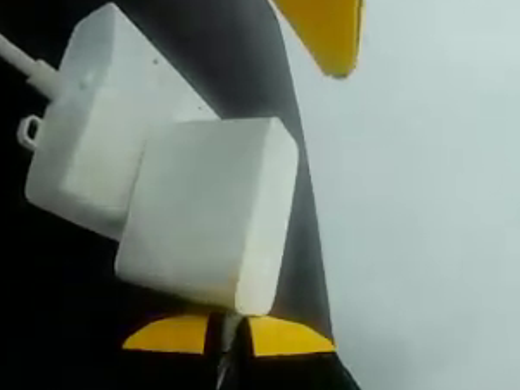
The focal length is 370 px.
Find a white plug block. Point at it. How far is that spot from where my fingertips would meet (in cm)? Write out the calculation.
Where the fingertips would meet: at (260, 297), depth ≈ 12.8 cm
White plug block: at (206, 226), depth ≈ 11.3 cm
Ahead = object depth − fingertip depth = 11.3 − 12.8 = -1.5 cm
Right of the fingertips ≈ -1.9 cm
Down from the fingertips ≈ -3.1 cm
Total distance = √(ahead² + right² + down²) = √((-1.5)² + (-1.9)² + (-3.1)²) = 3.9 cm
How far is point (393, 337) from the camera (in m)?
0.483
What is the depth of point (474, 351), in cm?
41.0
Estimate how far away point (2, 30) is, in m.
0.124
